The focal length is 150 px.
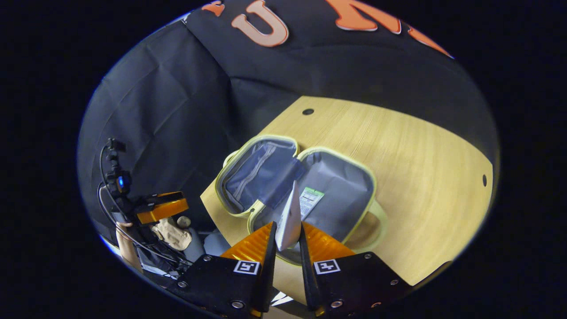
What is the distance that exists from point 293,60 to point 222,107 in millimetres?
555

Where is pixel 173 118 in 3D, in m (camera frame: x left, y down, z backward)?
(0.691, -0.324, -0.654)

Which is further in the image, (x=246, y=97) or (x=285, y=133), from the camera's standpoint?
(x=246, y=97)

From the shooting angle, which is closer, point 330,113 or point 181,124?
point 330,113

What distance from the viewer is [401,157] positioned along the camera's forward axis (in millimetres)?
308

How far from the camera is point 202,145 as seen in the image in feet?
2.869

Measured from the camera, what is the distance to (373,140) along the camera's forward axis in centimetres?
38.6

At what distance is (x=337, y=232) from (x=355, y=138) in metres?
0.331

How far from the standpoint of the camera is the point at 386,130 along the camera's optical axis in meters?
0.381

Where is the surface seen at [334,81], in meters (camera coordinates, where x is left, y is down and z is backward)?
(-0.210, -0.381, -0.469)

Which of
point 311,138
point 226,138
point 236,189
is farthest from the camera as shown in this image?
point 226,138

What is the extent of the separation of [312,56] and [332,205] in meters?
0.580

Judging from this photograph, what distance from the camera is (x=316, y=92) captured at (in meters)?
0.570

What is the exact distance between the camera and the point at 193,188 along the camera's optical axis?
93.0cm

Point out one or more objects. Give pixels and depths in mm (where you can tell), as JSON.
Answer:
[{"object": "zip", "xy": [253, 173], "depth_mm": 451}, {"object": "white tube", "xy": [289, 215], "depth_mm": 111}, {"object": "green band", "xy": [309, 202]}, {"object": "suitcase", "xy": [336, 208], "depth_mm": 301}]

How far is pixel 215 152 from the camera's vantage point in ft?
3.167

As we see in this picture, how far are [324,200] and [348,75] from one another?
1.653 ft

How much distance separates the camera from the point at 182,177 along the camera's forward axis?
33.30 inches
